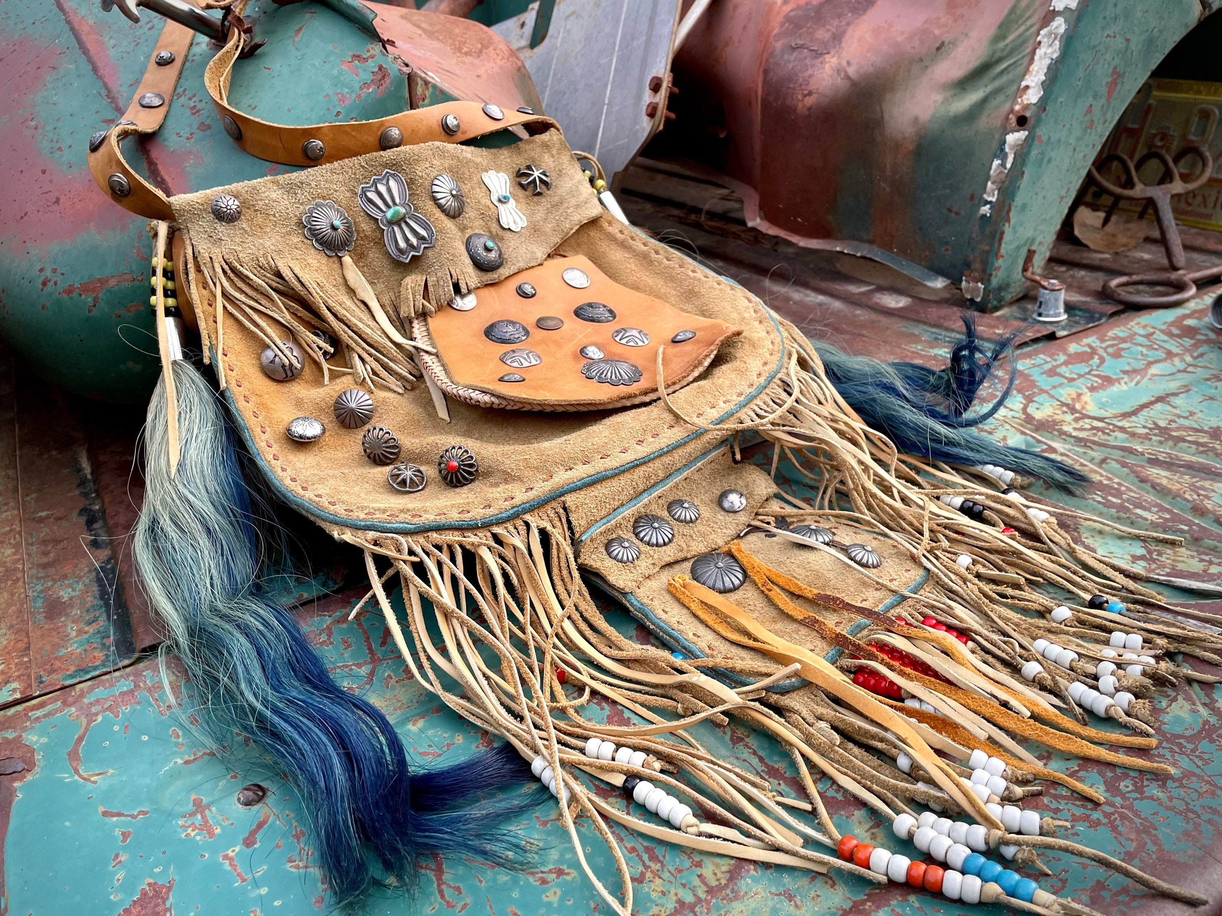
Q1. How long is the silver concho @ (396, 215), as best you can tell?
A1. 52 mm

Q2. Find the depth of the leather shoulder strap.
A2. 715 mm

